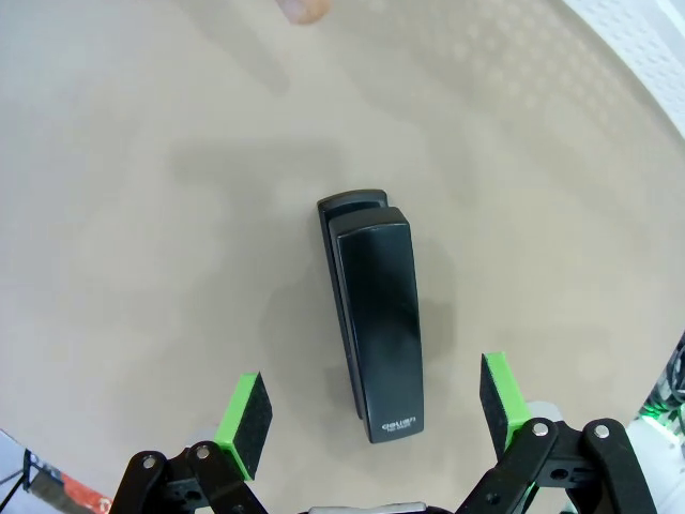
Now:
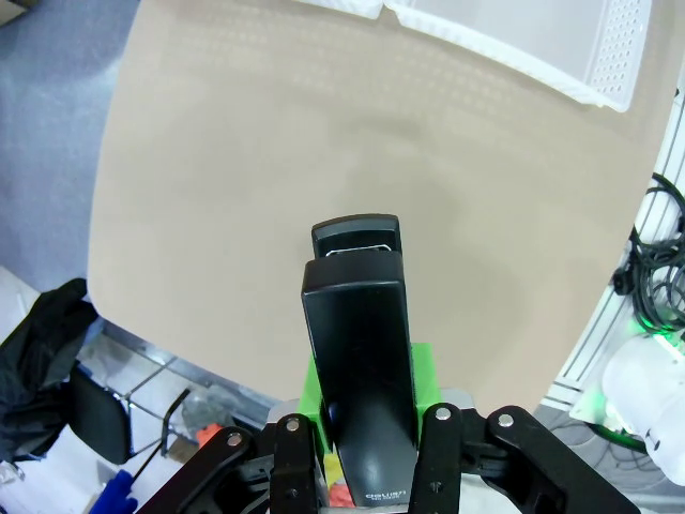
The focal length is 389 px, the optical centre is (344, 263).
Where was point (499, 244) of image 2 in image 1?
[581, 318]
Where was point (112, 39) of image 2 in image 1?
out of view
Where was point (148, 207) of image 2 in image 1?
out of view
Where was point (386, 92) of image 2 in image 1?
[474, 35]
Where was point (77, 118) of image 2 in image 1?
out of view
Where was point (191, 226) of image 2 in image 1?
[43, 215]
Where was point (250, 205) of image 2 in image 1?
[166, 188]
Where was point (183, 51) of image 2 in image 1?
out of view
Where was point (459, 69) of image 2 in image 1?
[575, 42]
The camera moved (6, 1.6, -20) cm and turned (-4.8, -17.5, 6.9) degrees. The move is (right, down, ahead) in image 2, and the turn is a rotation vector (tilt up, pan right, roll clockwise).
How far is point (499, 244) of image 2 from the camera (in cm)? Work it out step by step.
Same point in image 1: (581, 318)
Lens distortion: too large to triangulate
Estimated depth ≈ 36.2 cm
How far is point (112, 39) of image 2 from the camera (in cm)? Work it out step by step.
Same point in image 1: out of view, so can't triangulate
Estimated depth ≈ 121.7 cm
